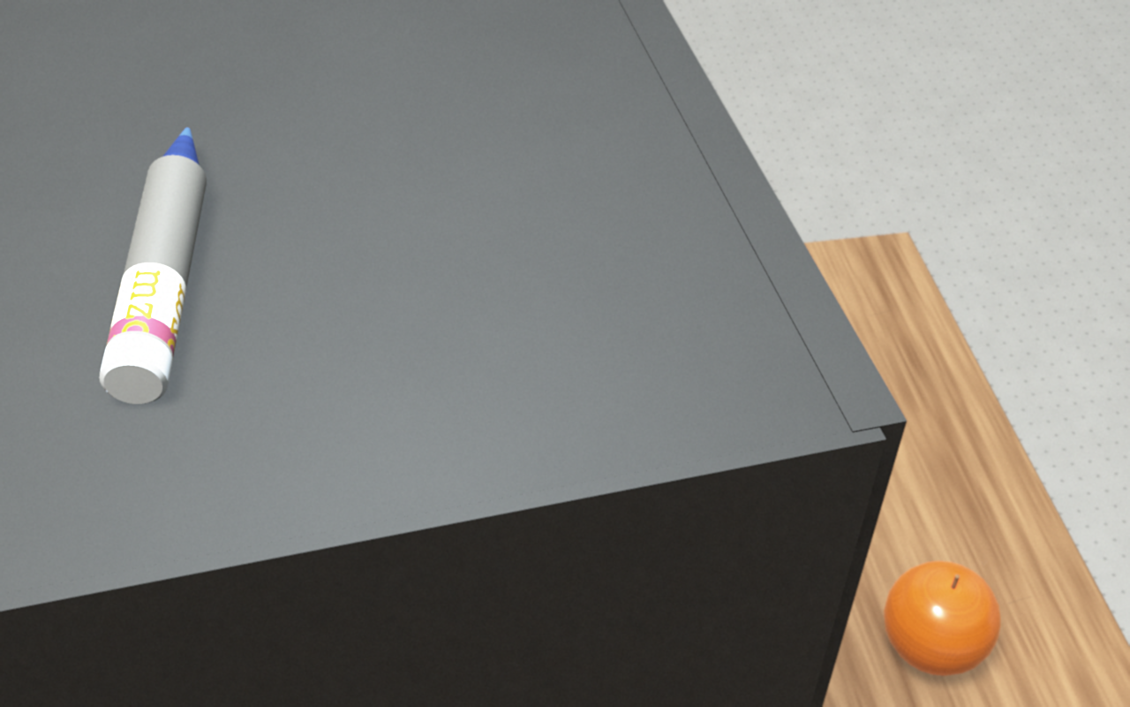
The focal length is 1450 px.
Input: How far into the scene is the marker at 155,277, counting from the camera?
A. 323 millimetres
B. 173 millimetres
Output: A. 323 millimetres
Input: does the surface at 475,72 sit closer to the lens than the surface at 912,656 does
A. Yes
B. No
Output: A. Yes
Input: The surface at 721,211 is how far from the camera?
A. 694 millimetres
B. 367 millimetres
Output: B. 367 millimetres
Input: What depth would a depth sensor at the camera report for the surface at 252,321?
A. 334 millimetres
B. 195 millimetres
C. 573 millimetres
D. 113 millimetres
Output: A. 334 millimetres
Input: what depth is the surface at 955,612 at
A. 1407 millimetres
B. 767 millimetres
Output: B. 767 millimetres
